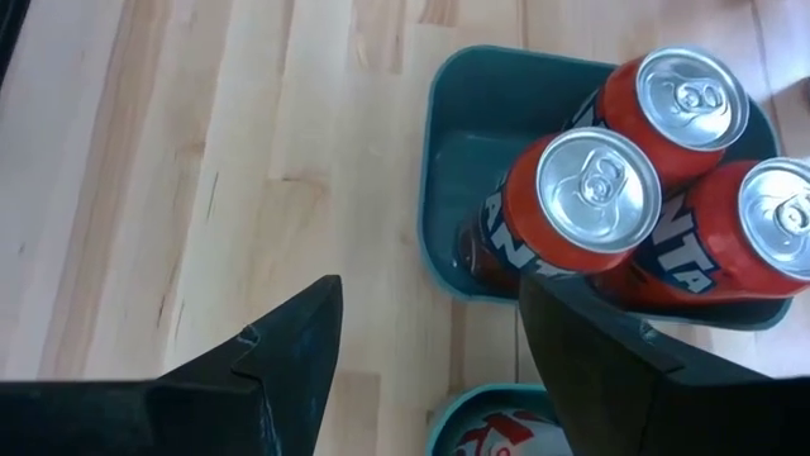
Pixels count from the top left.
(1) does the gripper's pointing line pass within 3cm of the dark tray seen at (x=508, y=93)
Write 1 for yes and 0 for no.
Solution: 0
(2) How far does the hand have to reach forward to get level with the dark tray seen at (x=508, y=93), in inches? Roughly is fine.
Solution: About 7in, forward only.
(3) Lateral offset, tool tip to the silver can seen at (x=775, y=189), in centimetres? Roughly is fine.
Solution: Estimate: 15cm to the right.
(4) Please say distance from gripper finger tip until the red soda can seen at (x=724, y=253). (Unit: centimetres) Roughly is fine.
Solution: 15cm.
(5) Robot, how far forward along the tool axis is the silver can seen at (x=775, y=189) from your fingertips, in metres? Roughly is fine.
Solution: That'd be 0.08m.
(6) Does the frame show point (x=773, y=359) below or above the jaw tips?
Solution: Point (x=773, y=359) appears below the jaw tips in the frame.
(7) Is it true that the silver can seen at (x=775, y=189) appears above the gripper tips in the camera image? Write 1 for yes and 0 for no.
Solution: 1.
